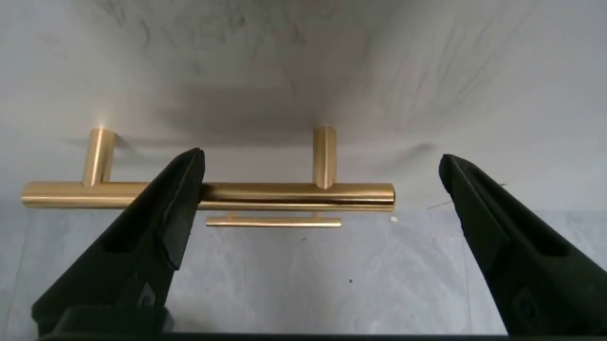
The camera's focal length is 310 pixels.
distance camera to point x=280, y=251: 509 millimeters
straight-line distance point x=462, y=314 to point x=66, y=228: 671 millimeters
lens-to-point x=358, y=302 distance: 486 millimeters
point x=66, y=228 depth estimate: 540 millimeters
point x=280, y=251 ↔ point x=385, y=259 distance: 170 millimeters
